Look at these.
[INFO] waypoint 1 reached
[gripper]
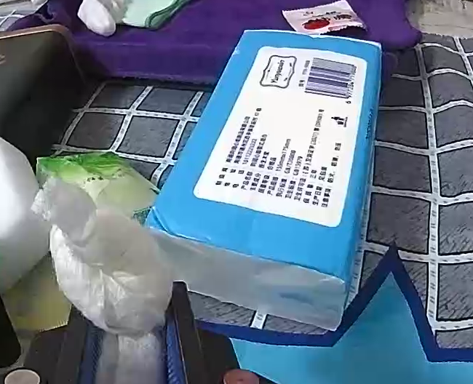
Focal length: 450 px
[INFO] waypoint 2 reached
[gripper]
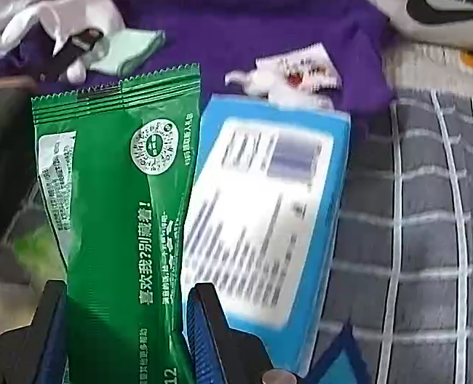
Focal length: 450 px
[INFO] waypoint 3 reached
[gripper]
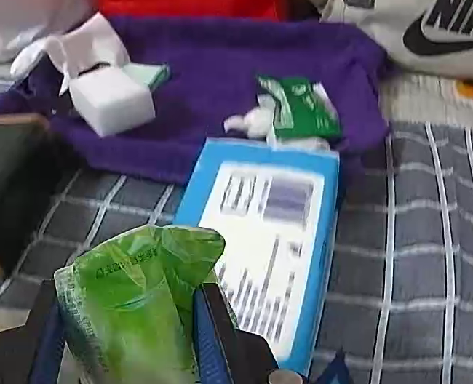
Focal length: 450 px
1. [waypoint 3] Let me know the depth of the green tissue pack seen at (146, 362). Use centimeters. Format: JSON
{"result_cm": 10.6}
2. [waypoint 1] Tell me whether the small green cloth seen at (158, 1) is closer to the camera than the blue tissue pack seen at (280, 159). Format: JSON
{"result": false}
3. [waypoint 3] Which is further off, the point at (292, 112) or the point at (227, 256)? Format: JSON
{"result": "point at (292, 112)"}
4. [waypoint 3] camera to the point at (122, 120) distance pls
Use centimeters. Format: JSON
{"result_cm": 34.8}
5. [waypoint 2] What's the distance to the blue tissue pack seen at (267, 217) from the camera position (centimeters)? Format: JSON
{"result_cm": 21.3}
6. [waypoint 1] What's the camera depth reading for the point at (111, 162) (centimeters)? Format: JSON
{"result_cm": 25.1}
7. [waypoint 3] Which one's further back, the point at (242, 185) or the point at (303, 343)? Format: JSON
{"result": "point at (242, 185)"}
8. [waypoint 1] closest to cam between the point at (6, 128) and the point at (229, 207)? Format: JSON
{"result": "point at (229, 207)"}
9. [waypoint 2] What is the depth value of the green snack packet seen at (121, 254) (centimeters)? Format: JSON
{"result_cm": 10.6}
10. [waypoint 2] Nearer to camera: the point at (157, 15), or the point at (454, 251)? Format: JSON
{"result": "point at (454, 251)"}
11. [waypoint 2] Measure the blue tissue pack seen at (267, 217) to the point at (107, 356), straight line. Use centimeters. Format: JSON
{"result_cm": 12.2}
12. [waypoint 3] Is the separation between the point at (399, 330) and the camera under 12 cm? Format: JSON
{"result": false}
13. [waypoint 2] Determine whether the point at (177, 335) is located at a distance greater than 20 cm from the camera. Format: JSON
{"result": false}
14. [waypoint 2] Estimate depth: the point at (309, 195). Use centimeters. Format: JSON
{"result_cm": 22.0}
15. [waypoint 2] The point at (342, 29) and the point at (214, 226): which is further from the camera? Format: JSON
{"result": "point at (342, 29)"}
